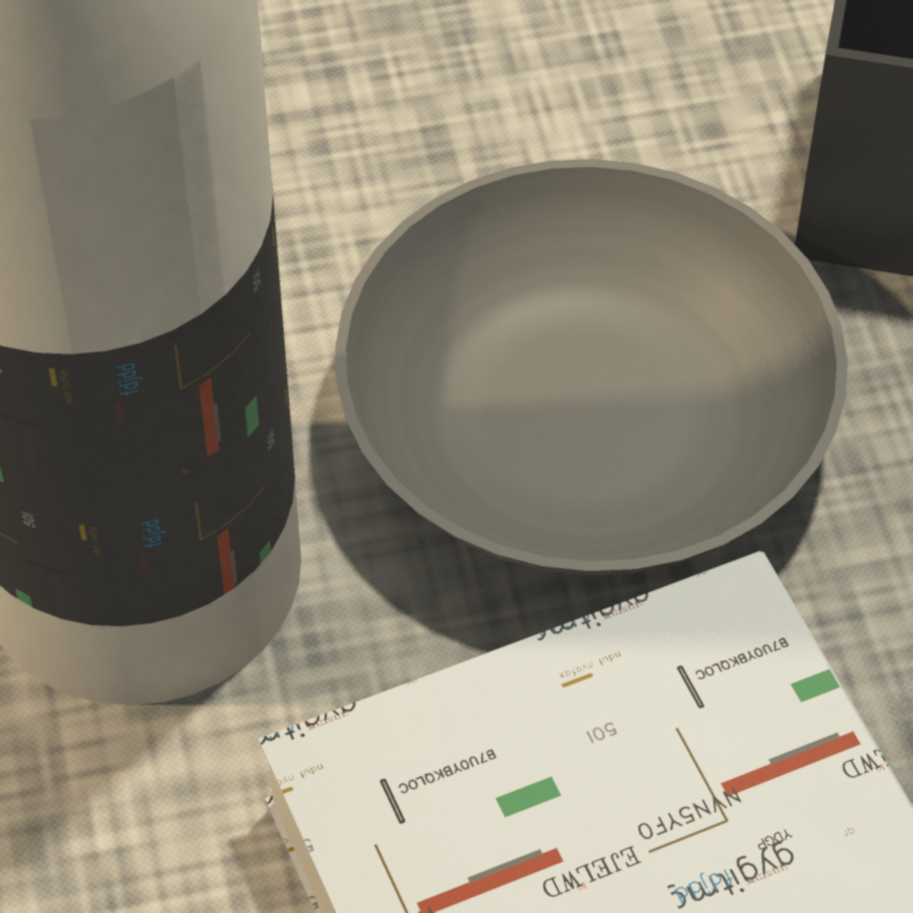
**Question:** between the bowl at (591, 366) and point (194, 414) which is further from camera
A: point (194, 414) B: the bowl at (591, 366)
**Answer:** B

**Question:** What's the distance from my viewpoint to point (124, 582)?
A: 701 mm B: 389 mm C: 215 mm
**Answer:** A

**Question:** Estimate the camera's range to point (506, 246).
A: 547 mm B: 1228 mm C: 820 mm D: 1839 mm
**Answer:** C

**Question:** Point (735, 589) nearer to the lens than point (597, 16)?
A: No B: Yes
**Answer:** B

**Question:** Point (194, 414) and the bowl at (591, 366): distance?
A: 183 mm B: 86 mm
**Answer:** A

**Question:** What's the depth of point (444, 258) in this frame?
A: 200 mm B: 404 mm C: 813 mm D: 99 mm
**Answer:** C

**Question:** depth from camera for point (830, 309)
A: 786 mm B: 467 mm
**Answer:** A

